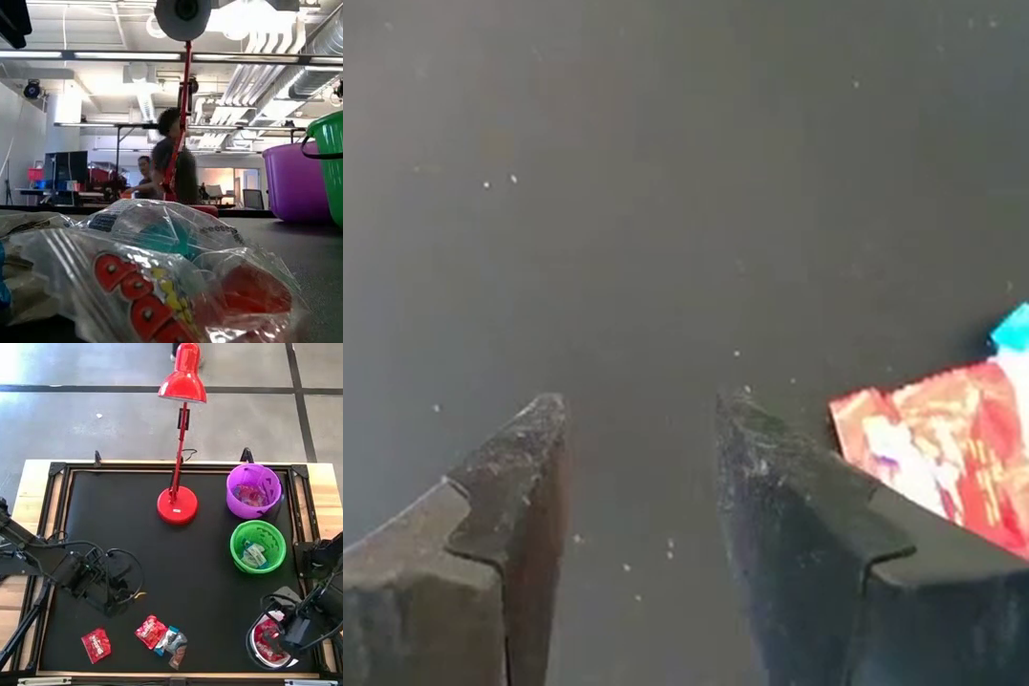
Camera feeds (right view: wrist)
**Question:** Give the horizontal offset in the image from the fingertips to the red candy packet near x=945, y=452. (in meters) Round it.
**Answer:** Right 0.13 m.

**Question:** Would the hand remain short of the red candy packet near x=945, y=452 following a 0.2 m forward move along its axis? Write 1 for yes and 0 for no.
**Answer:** 0

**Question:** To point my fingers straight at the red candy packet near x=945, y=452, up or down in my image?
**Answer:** Down.

